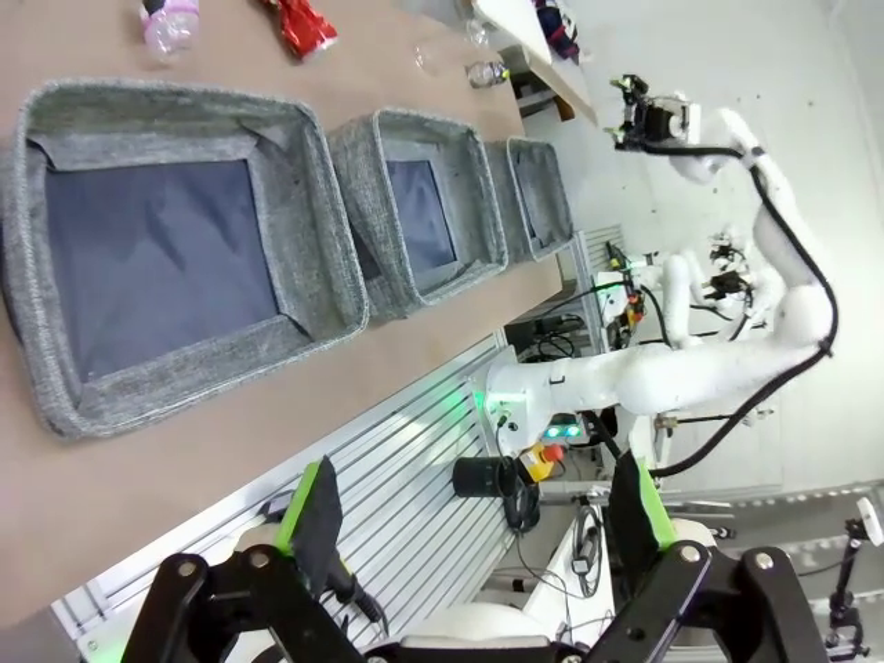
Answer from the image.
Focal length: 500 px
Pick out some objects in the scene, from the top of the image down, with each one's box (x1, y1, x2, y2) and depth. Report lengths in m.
1. clear plastic bottle: [465, 62, 510, 88], 0.895 m
2. gray fabric storage bin: [1, 80, 369, 439], 0.360 m
3. gray fabric storage bin: [329, 109, 508, 319], 0.684 m
4. gray fabric storage bin: [486, 137, 575, 262], 1.047 m
5. black cylindrical cup: [452, 457, 518, 497], 0.930 m

